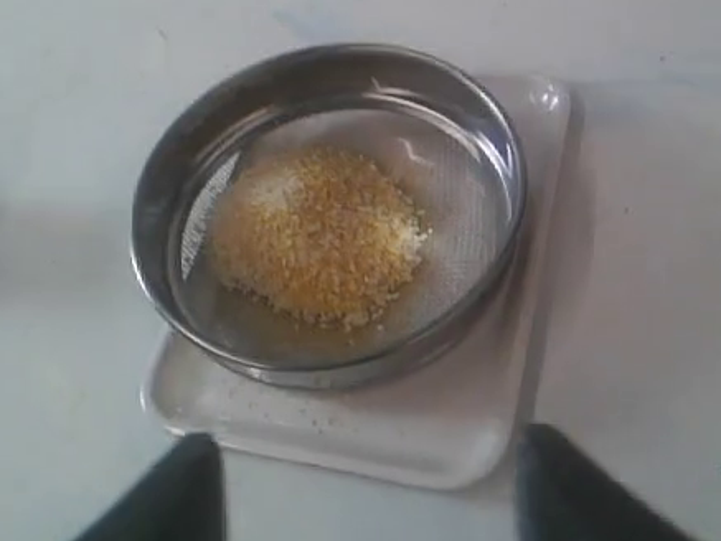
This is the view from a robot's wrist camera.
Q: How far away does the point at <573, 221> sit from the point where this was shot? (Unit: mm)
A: 430
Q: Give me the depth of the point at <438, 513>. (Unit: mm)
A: 365
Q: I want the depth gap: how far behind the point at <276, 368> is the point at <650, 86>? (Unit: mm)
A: 103
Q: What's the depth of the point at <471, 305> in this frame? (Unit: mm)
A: 376
